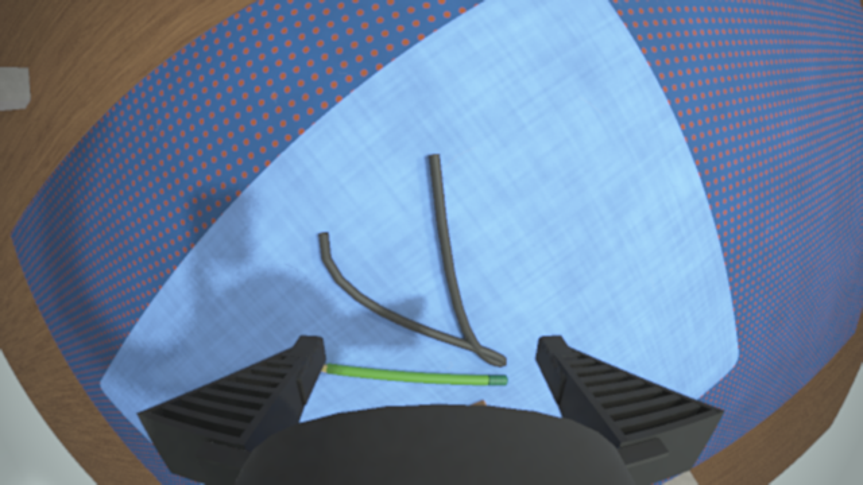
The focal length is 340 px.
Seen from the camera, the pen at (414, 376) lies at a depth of 22.9 cm.
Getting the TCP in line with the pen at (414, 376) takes 1.1 cm to the left and 8.3 cm down.
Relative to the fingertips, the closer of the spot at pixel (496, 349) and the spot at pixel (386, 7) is the spot at pixel (496, 349).
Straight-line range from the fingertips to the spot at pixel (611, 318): 17.3 cm.
